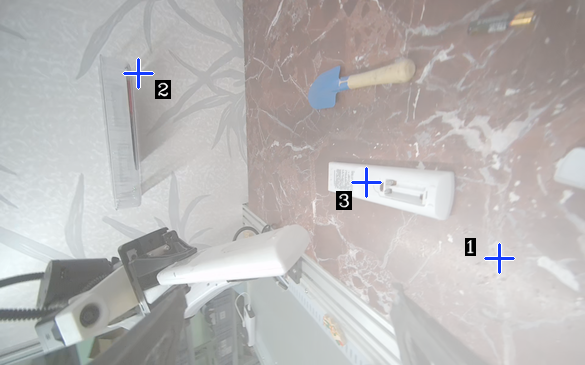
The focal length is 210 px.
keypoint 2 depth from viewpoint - 61 centimetres
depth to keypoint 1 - 20 centimetres
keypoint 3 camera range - 30 centimetres
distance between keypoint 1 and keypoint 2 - 85 centimetres
